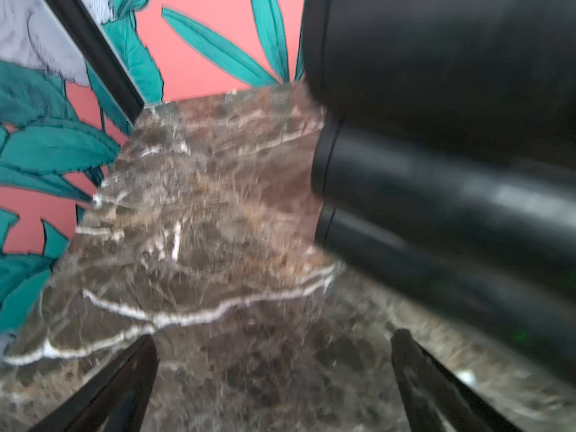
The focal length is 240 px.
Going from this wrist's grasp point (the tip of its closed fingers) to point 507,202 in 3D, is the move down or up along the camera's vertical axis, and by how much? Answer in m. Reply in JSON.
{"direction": "up", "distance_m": 0.052}

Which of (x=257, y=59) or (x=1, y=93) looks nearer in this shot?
(x=1, y=93)

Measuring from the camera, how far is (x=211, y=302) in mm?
194

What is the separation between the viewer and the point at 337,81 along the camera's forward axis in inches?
3.40

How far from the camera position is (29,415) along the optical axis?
16.5 centimetres

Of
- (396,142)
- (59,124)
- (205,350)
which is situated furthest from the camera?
(59,124)

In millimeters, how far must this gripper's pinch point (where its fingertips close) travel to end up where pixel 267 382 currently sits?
86

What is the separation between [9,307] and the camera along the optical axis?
234 mm

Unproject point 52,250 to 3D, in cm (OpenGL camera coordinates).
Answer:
(-28.8, -4.0, -27.8)

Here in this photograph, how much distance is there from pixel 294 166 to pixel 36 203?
1.003 ft

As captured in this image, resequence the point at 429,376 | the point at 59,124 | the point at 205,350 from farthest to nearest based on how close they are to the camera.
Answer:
the point at 59,124, the point at 205,350, the point at 429,376

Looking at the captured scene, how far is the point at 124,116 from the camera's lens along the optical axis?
408 millimetres

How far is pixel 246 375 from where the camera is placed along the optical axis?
0.165 metres

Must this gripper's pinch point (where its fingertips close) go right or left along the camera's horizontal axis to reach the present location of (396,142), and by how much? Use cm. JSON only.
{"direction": "right", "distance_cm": 5.0}

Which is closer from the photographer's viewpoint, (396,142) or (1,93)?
(396,142)

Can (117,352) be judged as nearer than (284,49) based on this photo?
Yes

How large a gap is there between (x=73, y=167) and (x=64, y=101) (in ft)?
0.282

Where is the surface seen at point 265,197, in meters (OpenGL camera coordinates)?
(-0.023, 0.018, -0.246)

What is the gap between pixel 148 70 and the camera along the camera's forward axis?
385 millimetres

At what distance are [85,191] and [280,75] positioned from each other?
0.337 metres

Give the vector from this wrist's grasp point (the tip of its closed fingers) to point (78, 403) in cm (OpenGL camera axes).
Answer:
(-4.9, 0.2, 3.6)

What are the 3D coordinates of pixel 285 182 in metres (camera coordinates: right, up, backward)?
(-0.003, 0.033, -0.252)

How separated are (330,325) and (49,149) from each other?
0.381m

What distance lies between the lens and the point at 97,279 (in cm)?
21.9

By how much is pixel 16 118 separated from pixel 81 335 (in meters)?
0.249

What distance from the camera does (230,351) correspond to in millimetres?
174

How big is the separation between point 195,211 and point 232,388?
6.04 inches
